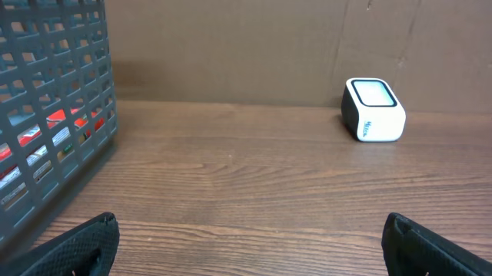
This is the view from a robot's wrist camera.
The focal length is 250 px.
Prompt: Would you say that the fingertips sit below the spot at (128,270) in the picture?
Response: No.

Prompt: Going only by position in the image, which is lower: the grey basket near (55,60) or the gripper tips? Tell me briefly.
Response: The gripper tips are lower in the image.

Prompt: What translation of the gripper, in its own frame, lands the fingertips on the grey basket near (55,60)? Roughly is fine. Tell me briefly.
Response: It needs 0.20 metres left, 0.03 metres up and 0.20 metres forward.

